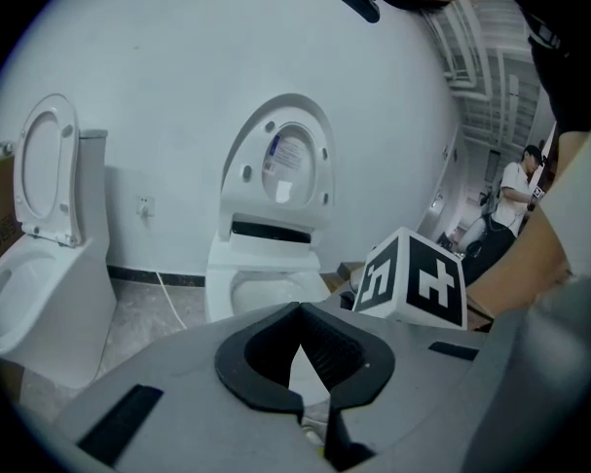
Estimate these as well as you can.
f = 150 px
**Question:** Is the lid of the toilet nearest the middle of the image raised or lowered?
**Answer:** It is raised.

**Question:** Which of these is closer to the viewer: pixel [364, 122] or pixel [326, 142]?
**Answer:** Pixel [326, 142]

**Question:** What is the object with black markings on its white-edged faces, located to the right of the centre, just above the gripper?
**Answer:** It is a cube bearing black-and-white fiducial-style marker patterns.

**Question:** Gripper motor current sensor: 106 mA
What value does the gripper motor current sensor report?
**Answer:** 106 mA.

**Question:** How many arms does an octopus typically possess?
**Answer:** An octopus typically possesses eight arms.

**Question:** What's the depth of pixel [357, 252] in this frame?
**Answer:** 123 cm

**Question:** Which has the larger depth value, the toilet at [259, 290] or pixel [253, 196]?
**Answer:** The toilet at [259, 290]

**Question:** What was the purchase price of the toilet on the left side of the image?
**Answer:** That cannot be determined from the photo.

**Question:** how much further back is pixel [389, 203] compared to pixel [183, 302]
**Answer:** 48 cm

